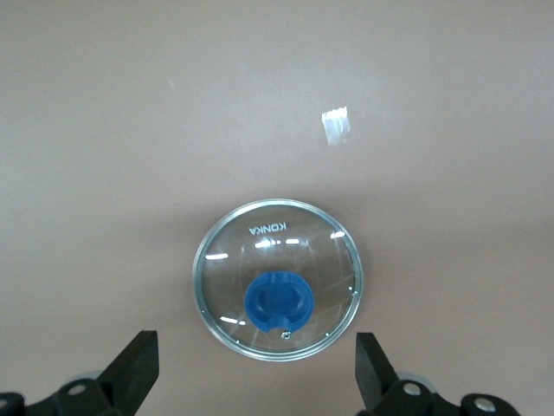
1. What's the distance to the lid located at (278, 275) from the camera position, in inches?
12.0in, roughly.
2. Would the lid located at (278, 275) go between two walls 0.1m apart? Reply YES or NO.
NO
